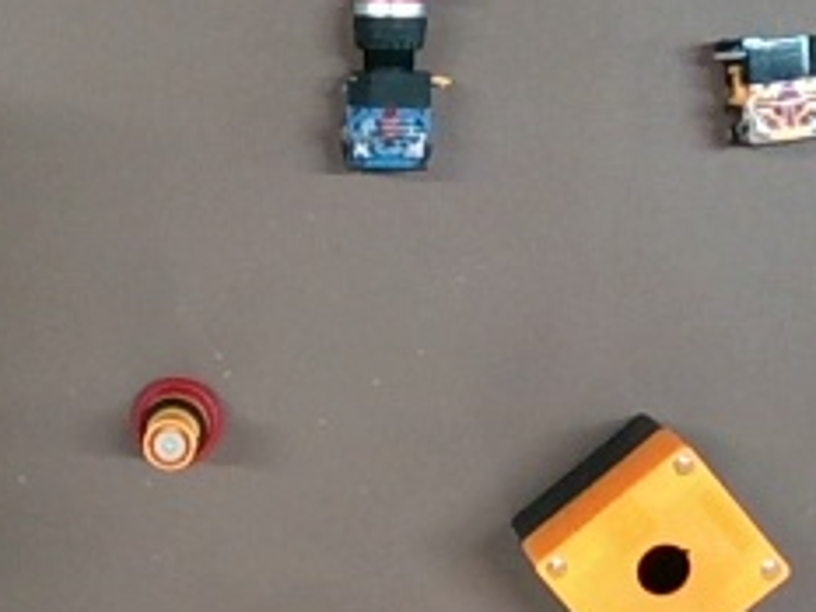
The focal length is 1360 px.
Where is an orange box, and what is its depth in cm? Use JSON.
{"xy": [642, 543], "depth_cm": 53.8}
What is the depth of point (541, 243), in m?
0.574
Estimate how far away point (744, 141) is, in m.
0.564
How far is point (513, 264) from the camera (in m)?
0.576
